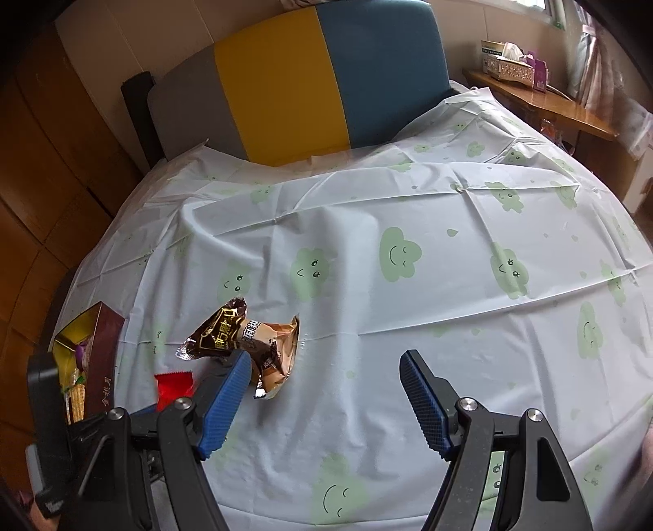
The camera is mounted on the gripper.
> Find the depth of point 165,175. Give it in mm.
633 mm
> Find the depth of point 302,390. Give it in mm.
200 mm
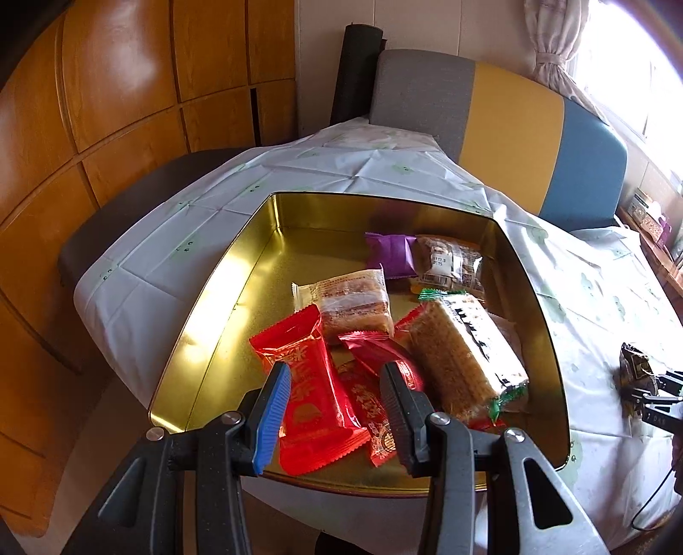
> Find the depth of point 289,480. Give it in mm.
105 mm
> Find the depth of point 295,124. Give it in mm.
1208 mm
